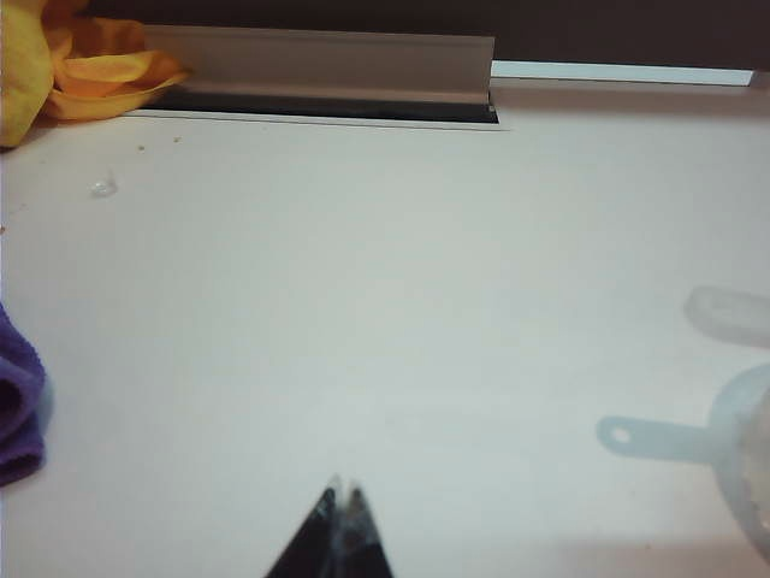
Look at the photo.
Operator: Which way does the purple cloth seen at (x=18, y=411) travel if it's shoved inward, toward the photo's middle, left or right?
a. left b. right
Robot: b
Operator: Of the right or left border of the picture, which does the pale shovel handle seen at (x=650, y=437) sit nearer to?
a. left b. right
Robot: b
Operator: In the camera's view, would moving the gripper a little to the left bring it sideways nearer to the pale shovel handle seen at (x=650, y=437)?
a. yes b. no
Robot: b
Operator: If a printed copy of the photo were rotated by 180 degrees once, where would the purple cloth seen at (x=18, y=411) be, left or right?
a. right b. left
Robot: a
